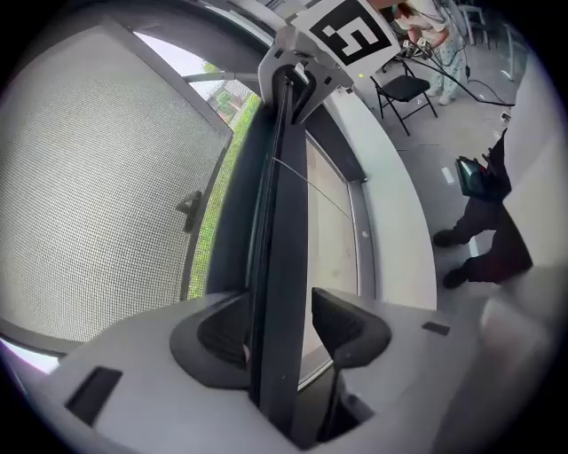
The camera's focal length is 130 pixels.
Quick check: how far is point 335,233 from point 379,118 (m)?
Straight line: 1.967 metres.
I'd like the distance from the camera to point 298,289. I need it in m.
I'd estimate 0.131 metres.
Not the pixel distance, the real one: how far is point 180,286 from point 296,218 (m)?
Looks like 0.369 metres.
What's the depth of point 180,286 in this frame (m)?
It's roughly 0.292 metres from the lens.
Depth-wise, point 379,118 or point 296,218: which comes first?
Point 296,218, by the look of it.
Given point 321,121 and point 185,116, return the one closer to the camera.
I'd say point 185,116.
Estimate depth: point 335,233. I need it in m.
I'd say 0.670 metres.
